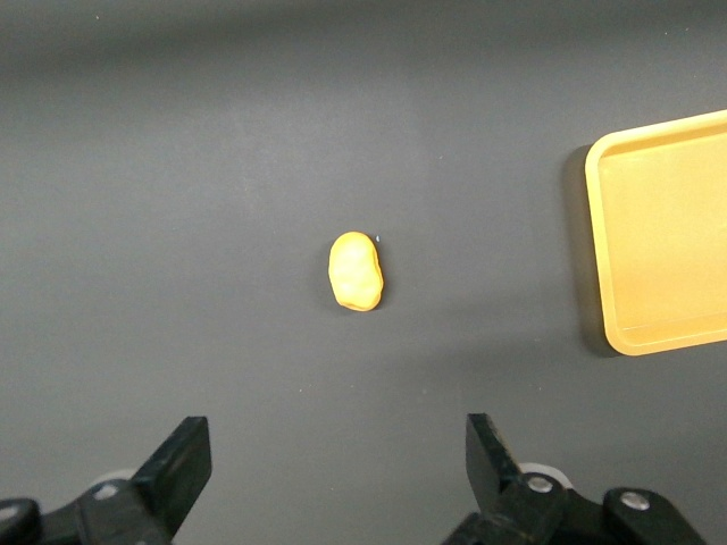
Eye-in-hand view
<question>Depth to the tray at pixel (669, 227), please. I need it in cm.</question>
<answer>approximately 52.1 cm</answer>
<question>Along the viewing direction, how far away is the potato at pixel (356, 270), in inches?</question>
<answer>approximately 19.4 in</answer>
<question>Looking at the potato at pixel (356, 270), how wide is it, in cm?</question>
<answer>approximately 6.1 cm</answer>
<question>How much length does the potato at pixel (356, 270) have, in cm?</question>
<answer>approximately 9.0 cm</answer>
